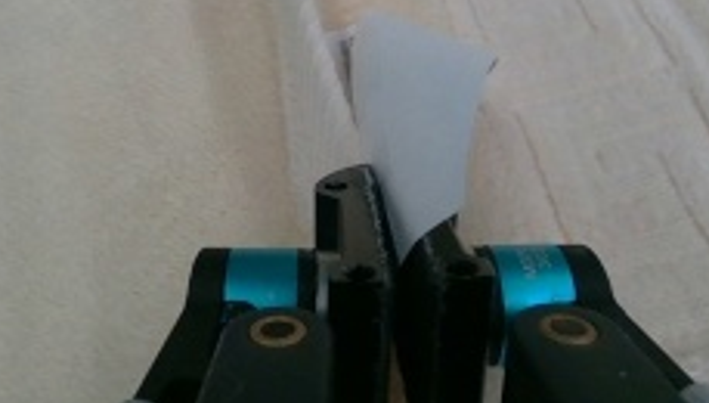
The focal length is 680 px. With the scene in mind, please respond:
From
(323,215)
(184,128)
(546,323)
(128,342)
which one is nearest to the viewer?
(546,323)

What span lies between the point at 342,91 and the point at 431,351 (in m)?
0.059

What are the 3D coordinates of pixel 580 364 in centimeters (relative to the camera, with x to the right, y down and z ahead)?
(2.2, 1.6, 6.7)

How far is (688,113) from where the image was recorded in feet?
0.432

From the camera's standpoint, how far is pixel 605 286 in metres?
0.084

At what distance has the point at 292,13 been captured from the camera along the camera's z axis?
150 mm

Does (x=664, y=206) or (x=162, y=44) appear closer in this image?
(x=664, y=206)

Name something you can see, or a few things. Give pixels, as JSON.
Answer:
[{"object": "small white label", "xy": [416, 122]}]

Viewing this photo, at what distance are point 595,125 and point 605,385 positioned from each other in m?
0.080

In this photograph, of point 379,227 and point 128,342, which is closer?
point 379,227

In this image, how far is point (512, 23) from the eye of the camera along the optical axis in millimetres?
149

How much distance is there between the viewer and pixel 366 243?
87 mm

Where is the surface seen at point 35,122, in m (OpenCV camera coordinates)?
(-0.074, -0.018, 0.152)

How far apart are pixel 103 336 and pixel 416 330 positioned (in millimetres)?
66

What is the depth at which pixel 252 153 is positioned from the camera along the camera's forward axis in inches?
5.41

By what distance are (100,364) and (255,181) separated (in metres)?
0.044

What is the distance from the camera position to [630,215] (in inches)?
4.86

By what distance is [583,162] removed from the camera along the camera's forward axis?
130mm
